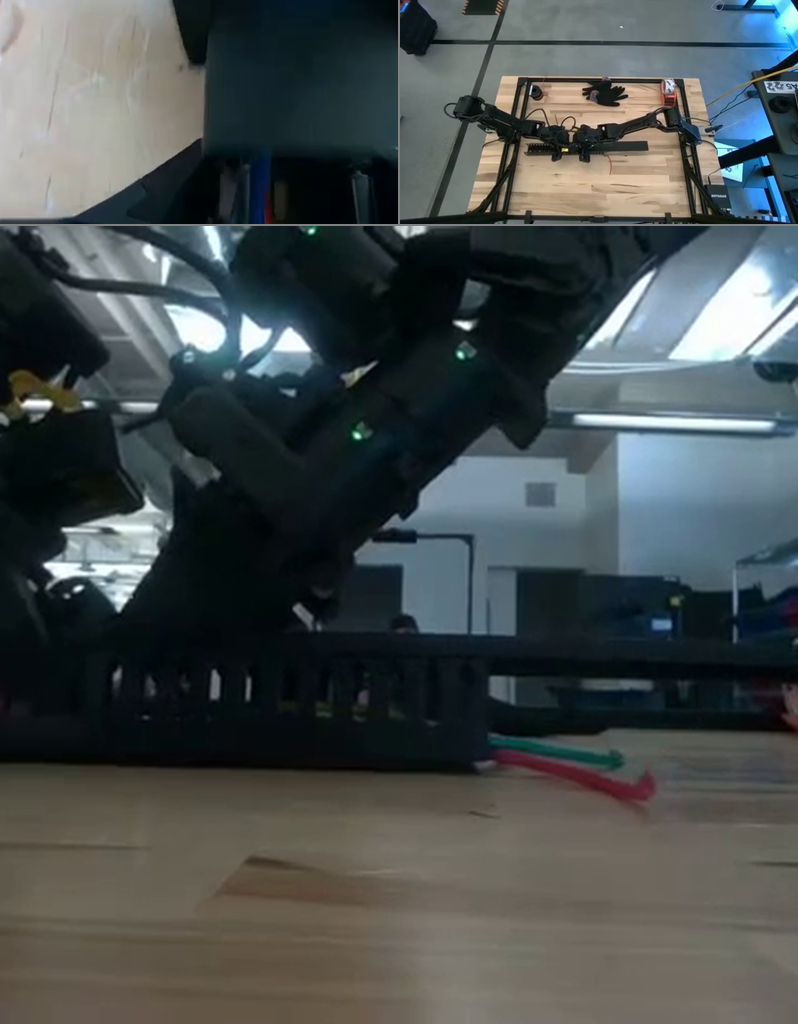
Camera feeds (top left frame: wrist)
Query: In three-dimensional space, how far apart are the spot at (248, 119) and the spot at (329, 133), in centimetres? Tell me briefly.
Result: The spot at (248, 119) and the spot at (329, 133) are 2 cm apart.
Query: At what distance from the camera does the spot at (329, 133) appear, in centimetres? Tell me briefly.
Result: Looking through the camera, the spot at (329, 133) is about 8 cm away.
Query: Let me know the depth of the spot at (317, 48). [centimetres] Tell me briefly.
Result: The distance from the camera to the spot at (317, 48) is 8 cm.
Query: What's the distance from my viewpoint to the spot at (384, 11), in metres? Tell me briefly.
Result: The spot at (384, 11) has a depth from the camera of 0.08 m.
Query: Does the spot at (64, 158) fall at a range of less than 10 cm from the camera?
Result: no
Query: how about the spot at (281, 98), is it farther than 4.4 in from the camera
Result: no
